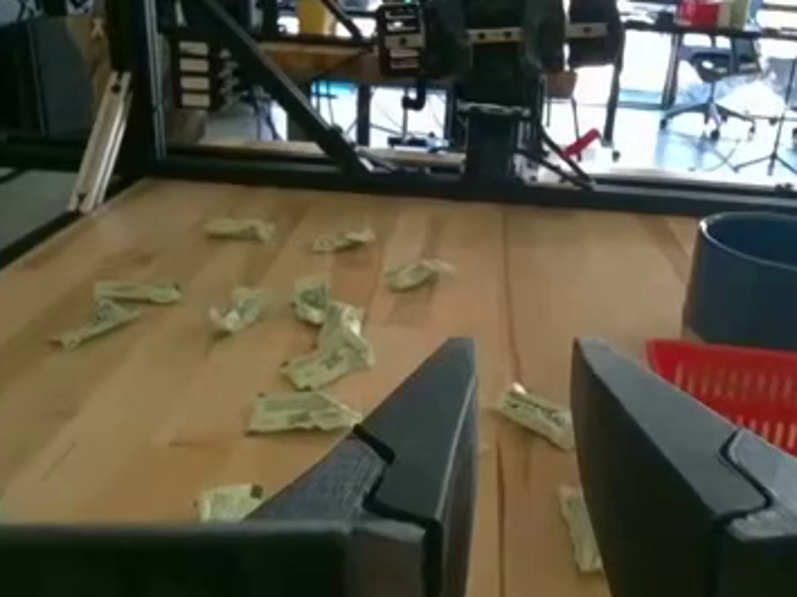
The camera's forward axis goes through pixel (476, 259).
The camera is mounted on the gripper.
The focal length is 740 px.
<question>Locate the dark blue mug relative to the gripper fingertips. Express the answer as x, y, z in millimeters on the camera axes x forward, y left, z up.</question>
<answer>(302, -165, 9)</answer>
